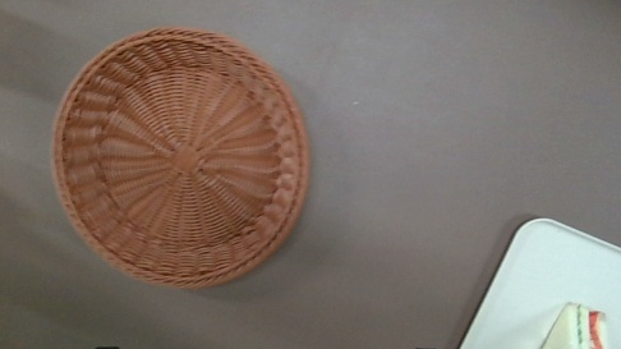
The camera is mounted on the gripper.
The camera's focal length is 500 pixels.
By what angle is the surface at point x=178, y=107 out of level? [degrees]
approximately 3°

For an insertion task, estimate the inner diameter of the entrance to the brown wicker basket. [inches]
approximately 10.8 inches

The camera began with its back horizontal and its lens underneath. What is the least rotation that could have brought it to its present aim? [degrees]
approximately 6°

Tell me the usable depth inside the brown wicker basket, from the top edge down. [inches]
approximately 1.7 inches

